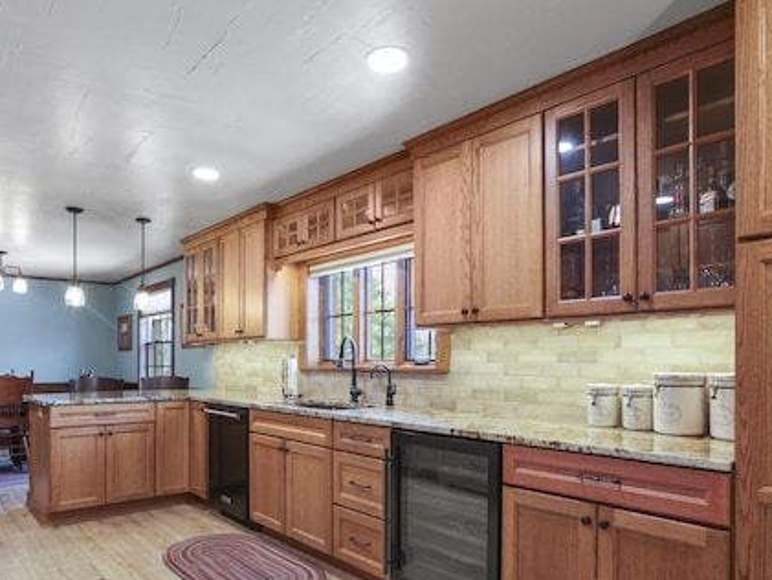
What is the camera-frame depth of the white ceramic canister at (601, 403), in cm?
246.7
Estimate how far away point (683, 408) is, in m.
2.170
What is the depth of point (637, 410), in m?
2.334
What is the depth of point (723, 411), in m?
2.068
